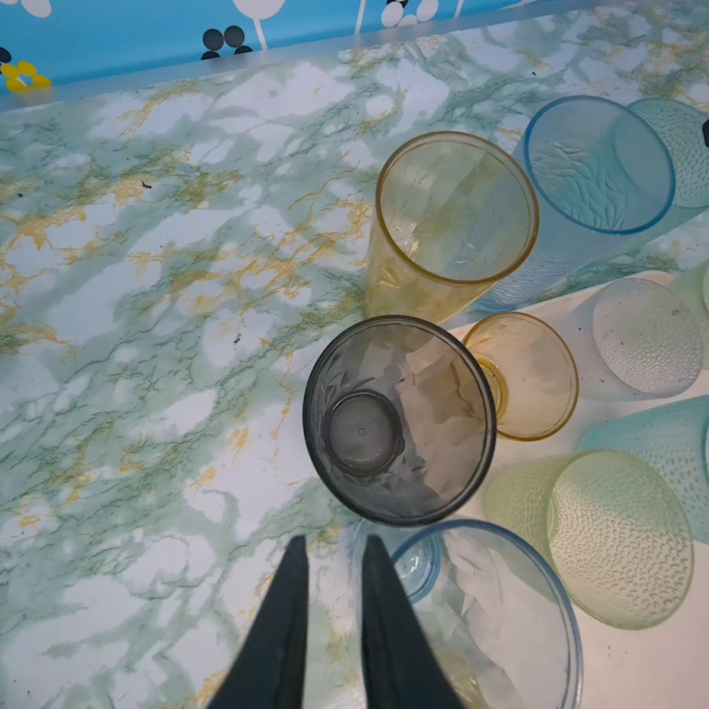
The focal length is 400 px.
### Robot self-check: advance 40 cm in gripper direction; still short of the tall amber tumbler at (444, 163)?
Nope.

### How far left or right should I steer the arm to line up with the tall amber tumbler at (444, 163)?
6.5 cm to the right.

